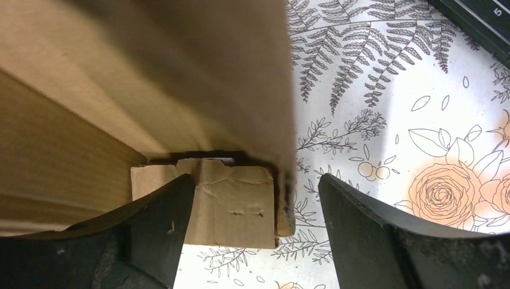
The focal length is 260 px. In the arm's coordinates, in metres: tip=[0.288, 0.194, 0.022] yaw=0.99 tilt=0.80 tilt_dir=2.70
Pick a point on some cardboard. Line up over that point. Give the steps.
Cardboard: pixel (233, 210)
Where the gripper would land: (256, 179)
Offset right in the picture ≈ -0.012 m
Offset up in the picture ≈ -0.016 m
Picture right, in the arm's axes = (cos(yaw), sin(yaw)) = (cos(0.99), sin(0.99)) = (0.549, 0.836)
Picture up, in the arm's axes = (-sin(yaw), cos(yaw)) = (-0.836, 0.549)
Move = offset right × picture right + offset up × picture up = -0.012 × (0.549, 0.836) + (-0.016) × (-0.836, 0.549) = (0.007, -0.019) m
Goal = tip + move = (0.288, 0.194) + (0.007, -0.019) = (0.295, 0.175) m
Distance to move = √(0.007² + (-0.019)²) = 0.02025 m
Lined up before the move (within 0.02 m)? 0.02025 ≥ 0.02, so no
